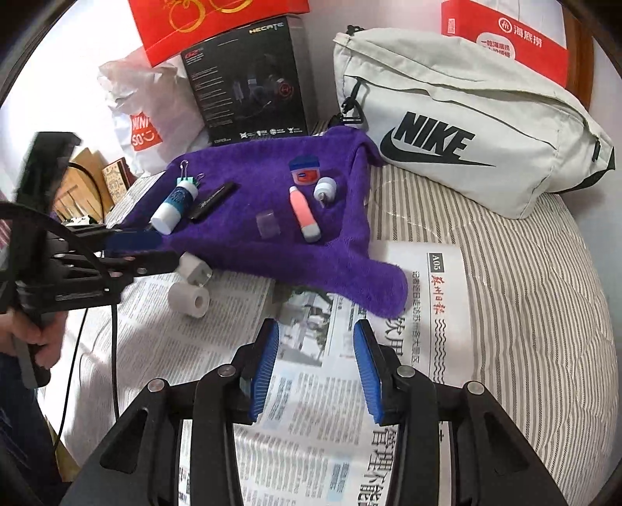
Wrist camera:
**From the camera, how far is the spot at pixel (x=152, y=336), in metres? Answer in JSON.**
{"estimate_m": 0.20}

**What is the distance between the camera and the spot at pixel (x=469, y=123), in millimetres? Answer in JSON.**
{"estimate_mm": 179}

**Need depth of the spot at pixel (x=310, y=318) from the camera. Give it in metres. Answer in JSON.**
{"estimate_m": 0.19}

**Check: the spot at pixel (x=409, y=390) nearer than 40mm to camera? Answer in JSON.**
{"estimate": false}

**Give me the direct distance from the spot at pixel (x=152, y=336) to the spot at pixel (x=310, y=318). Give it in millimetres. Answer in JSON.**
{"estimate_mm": 167}

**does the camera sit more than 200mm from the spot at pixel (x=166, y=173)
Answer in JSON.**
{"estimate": true}

